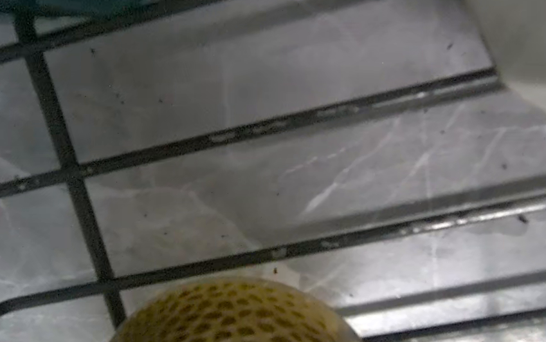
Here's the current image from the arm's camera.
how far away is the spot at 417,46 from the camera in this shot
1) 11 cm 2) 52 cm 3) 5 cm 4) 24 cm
1)
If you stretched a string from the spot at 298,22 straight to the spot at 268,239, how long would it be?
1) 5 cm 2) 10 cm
1)
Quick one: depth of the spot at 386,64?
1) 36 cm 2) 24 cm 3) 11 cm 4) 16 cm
3)
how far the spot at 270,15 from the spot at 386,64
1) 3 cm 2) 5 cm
1)
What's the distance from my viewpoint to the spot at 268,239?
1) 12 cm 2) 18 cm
1)
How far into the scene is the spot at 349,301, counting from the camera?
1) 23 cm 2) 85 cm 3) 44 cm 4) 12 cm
4)
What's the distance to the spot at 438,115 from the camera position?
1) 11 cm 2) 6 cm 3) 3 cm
1)
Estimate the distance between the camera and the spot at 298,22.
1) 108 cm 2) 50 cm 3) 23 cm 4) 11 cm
4)
